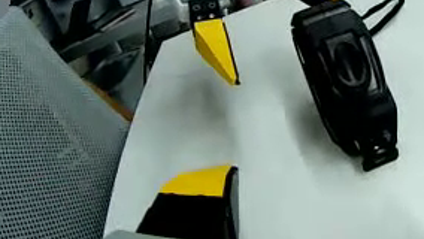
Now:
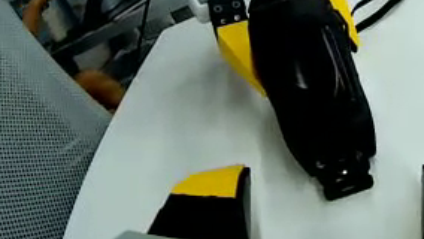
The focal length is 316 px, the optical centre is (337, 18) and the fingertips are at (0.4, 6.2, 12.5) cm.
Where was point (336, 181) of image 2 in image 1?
[372, 155]
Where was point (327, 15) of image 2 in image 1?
[359, 28]
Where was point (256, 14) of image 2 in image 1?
[301, 27]
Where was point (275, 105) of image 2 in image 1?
[316, 99]
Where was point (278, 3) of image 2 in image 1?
[321, 19]
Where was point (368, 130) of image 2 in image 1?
[392, 117]
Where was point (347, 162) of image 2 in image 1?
[376, 141]
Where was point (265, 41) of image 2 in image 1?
[308, 48]
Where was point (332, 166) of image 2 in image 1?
[366, 145]
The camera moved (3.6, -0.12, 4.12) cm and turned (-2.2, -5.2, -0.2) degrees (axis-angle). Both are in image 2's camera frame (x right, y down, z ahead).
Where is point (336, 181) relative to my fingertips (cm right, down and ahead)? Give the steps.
Same point in image 1: (372, 155)
Lens distortion: large, but it mostly cancels out here
Without the rotation = (372, 155) rotated by (2.2, 5.2, 0.2) degrees = (400, 143)
Shift in x = 400 - 336 = 64 px
Pixels from centre = 400 - 337 = 63 px
Depth = (focal length * move right - pixels from centre * move ahead) / shift = (316 * 3.6 - 63 * 4.12) / 64 = (1137.6 - 259.56) / 64 = 878.04 / 64 = 13.7 cm
Right of the camera ~ -0.1 cm
Down from the camera ~ 7.7 cm
Offset = (right, down, depth) - fingertips = (-0.1, 7.7, 13.7) - (0.4, 6.2, 12.5) = (-0.5, 1.5, 1.2) cm
Would closing now pinch that exact spot? maybe
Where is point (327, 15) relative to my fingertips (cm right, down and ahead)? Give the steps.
Same point in image 1: (359, 28)
Lens distortion: small
Without the rotation = (359, 28) rotated by (2.2, 5.2, 0.2) degrees = (388, 16)
Shift in x = 388 - 327 = 61 px
Pixels from centre = 388 - 337 = 51 px
Depth = (focal length * move right - pixels from centre * move ahead) / shift = (316 * 3.6 - 51 * 4.12) / 61 = (1137.6 - 210.12) / 61 = 927.48 / 61 = 15.2 cm
Right of the camera = (x - centre x) * depth / focal length = (327 - 337) * 15.2 / 316 = -0.5 cm
Down from the camera = (y - centre y) * depth / focal length = (15 - 18) * 15.2 / 316 = -0.1 cm
Offset = (right, down, depth) - fingertips = (-0.5, -0.1, 15.2) - (0.4, 6.2, 12.5) = (-0.9, -6.3, 2.7) cm
Would closing now pinch that exact spot? no
